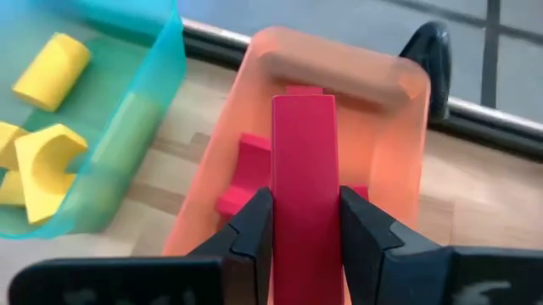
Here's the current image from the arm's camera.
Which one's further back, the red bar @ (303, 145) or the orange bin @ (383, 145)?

the orange bin

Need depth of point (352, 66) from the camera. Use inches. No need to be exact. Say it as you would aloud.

eight inches

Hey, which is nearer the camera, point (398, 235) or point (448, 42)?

point (398, 235)

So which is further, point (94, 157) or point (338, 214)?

point (94, 157)

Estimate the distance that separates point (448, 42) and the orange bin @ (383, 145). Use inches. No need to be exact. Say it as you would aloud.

four inches

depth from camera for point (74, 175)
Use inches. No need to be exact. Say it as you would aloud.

eight inches

